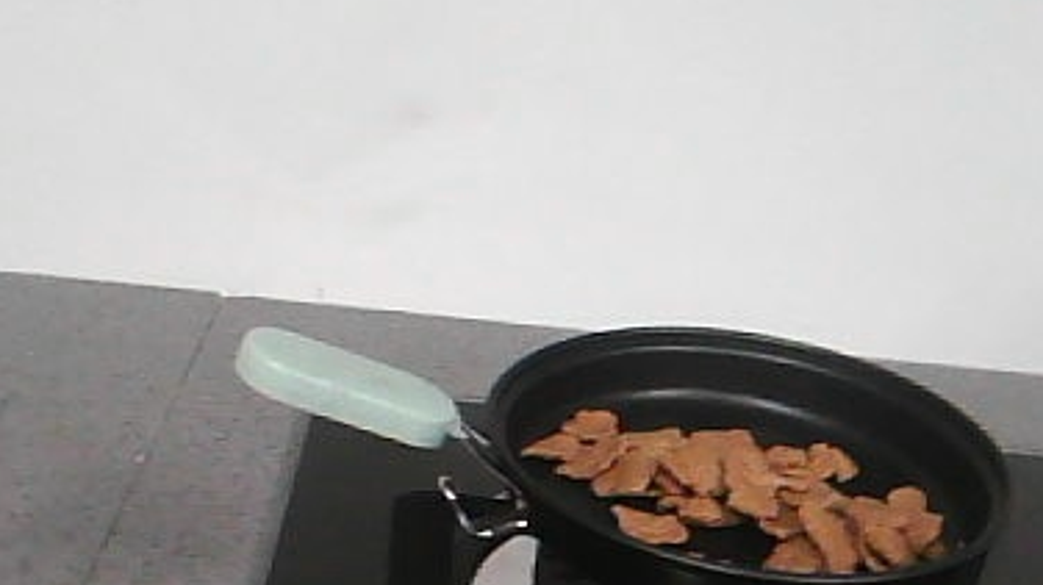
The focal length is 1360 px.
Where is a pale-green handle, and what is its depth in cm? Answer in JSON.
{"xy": [303, 372], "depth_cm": 37.3}
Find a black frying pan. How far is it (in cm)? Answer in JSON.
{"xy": [661, 378], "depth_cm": 49.7}
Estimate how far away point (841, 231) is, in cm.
68.6
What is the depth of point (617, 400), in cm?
49.0
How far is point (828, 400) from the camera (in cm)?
49.0
